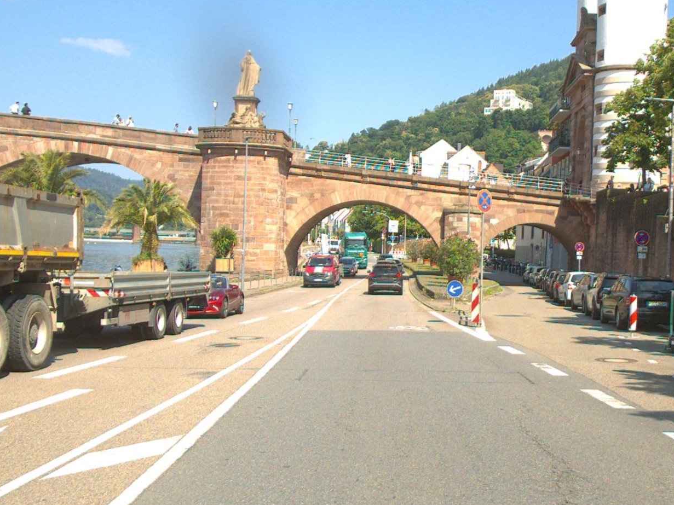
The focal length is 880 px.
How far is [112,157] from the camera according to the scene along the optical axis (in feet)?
219

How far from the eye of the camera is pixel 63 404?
33.2ft

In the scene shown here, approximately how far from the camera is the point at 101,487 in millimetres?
6222

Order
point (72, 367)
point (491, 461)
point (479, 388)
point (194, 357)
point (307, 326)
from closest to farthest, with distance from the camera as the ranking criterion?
point (491, 461)
point (479, 388)
point (72, 367)
point (194, 357)
point (307, 326)

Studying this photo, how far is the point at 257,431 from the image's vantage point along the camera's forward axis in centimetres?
839

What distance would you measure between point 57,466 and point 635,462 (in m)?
4.51

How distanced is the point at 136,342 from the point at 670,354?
415 inches

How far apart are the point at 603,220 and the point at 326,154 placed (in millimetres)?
23784

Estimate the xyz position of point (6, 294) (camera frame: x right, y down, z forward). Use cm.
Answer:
(-506, 62, 1399)

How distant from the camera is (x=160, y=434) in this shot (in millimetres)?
8217

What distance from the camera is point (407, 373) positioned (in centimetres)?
1268

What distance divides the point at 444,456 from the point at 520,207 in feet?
192

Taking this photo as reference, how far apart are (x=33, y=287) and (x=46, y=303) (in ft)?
1.68

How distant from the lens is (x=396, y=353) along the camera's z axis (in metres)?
15.6

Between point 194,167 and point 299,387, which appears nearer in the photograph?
point 299,387

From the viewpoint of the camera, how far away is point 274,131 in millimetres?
60863

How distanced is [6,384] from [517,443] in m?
7.11

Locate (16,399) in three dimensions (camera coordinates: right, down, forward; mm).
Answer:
(-3698, 1626, 10509)

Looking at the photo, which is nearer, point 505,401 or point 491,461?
point 491,461

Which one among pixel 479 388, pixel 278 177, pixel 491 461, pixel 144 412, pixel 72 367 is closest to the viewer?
pixel 491 461

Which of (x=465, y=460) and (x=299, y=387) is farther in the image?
(x=299, y=387)

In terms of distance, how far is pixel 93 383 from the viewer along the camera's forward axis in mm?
11821

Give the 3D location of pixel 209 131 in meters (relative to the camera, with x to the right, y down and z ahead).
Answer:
(-8.58, -7.84, 61.03)
